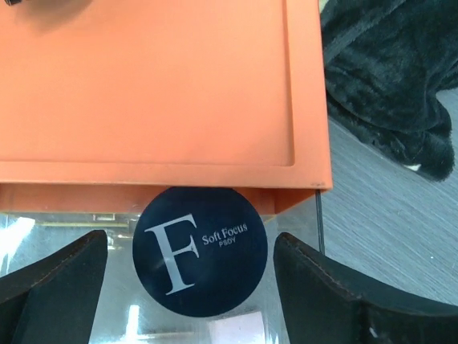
The orange box near column 107, row 88 lands on which side, right or left, if the image is flipped top-to-bottom?
left
Suppose the image is mirrored across its vertical midline. Is the orange box near column 107, row 88 then left or right of centre?
right
